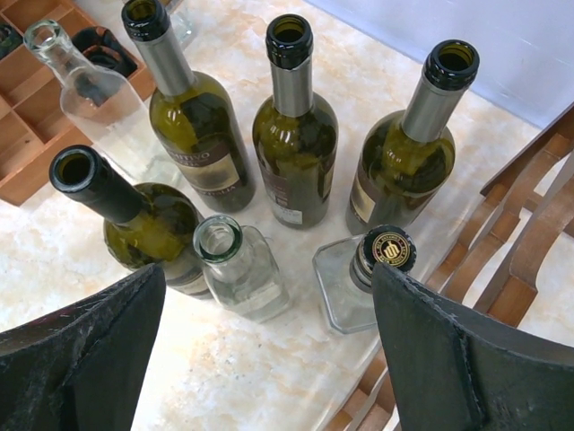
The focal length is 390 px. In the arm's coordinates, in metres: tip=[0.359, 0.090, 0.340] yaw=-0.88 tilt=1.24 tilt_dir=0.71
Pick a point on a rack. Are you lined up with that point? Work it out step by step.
Rack: at (566, 203)
Going straight down, the gripper lands at: (286, 335)
Gap right in the image ~ 0.169 m
Gap up in the image ~ 0.054 m
Image right, in the arm's axes = (cos(yaw), sin(yaw)) = (cos(-0.88), sin(-0.88)) = (0.637, -0.771)
Image up, in the arm's axes = (-sin(yaw), cos(yaw)) = (0.771, 0.637)
Move = gap right * image right + gap up * image up = 0.169 * (0.637, -0.771) + 0.054 * (0.771, 0.637) = (0.149, -0.096) m
New position = tip + move = (0.359, 0.090) + (0.149, -0.096) = (0.508, -0.006) m
Length of the move = sqrt(0.149**2 + (-0.096)**2) = 0.177 m
Lined up (within 0.02 m)? 0.177 >= 0.02, so no
